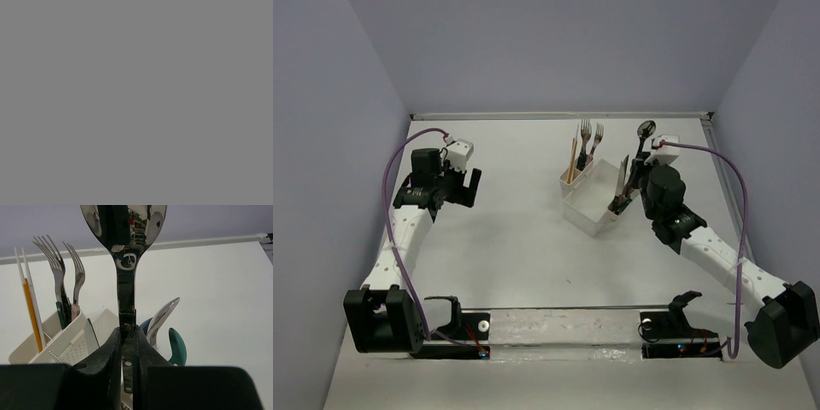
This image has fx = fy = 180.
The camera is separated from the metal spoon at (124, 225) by 9.8 centimeters.
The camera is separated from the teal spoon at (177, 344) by 17.9 centimeters.
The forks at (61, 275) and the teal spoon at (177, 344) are 20.1 centimeters apart.
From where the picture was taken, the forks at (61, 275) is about 27.5 centimeters away.
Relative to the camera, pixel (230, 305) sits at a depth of 42.7 centimeters.
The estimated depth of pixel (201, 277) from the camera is 48.0 centimeters.
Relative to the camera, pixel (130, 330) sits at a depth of 13.1 centimeters.
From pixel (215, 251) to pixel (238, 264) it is 7.6 centimeters.
